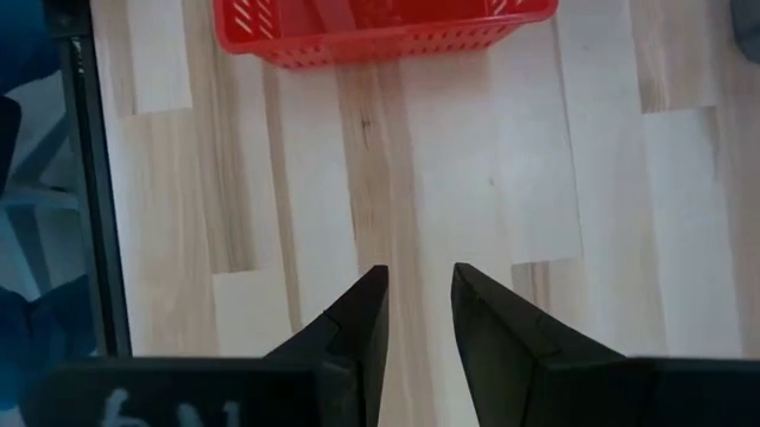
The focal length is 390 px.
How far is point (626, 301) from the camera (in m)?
0.23
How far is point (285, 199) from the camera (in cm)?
22.8
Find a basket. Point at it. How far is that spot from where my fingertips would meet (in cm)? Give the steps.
Where the fingertips would meet: at (420, 281), depth ≈ 10.9 cm
Basket: at (381, 31), depth ≈ 17.2 cm
Forward = object depth - fingertip depth = 17.2 - 10.9 = 6.3 cm
Right of the fingertips ≈ -1.1 cm
Down from the fingertips ≈ -10.1 cm
Total distance = sqrt(forward^2 + right^2 + down^2) = sqrt(6.3^2 + (-1.1)^2 + (-10.1)^2) = 12.0 cm
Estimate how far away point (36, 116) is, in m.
0.23
